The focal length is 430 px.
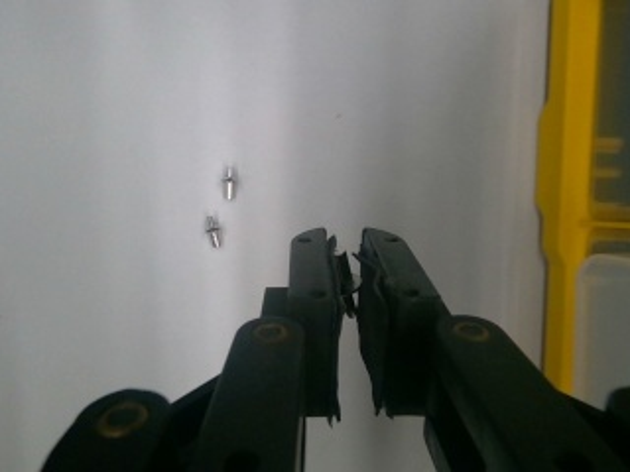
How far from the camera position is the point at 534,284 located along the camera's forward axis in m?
0.248

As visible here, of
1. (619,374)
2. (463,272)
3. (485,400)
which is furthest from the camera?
(463,272)

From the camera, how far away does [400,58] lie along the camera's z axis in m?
0.231

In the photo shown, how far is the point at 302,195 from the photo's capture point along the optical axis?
231 mm

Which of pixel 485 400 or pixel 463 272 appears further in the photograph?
pixel 463 272

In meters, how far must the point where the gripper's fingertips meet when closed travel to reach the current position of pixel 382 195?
0.130

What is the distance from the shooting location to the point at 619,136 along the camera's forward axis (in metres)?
0.205

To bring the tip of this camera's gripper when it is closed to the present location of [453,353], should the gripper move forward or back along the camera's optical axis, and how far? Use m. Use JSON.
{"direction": "back", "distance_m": 0.045}

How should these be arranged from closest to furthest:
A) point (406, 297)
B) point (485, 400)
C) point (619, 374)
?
point (485, 400) → point (406, 297) → point (619, 374)

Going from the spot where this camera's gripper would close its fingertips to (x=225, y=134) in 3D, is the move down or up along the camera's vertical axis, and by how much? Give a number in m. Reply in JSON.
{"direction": "up", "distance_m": 0.060}

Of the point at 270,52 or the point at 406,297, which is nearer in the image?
the point at 406,297

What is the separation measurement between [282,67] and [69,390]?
0.208 meters

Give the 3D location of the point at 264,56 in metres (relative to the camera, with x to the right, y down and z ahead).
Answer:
(-0.026, -0.095, 0.224)

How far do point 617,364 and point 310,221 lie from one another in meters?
0.163

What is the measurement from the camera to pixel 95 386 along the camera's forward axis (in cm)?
22.9

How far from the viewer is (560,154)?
0.732 feet

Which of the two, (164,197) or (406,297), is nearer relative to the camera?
(406,297)

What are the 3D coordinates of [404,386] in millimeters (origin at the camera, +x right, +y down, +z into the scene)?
(17, 28, 81)

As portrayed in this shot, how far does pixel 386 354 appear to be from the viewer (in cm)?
8.0

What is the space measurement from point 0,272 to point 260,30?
0.610 feet

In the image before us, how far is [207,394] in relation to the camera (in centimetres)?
6.7

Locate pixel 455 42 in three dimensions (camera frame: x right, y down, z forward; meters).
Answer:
(0.076, -0.105, 0.233)

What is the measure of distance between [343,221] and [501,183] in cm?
9.2

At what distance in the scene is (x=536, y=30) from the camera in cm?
23.7

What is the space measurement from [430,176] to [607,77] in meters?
0.096

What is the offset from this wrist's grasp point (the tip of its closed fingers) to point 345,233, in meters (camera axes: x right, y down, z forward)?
(0.010, -0.008, 0.123)

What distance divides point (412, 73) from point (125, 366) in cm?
22.3
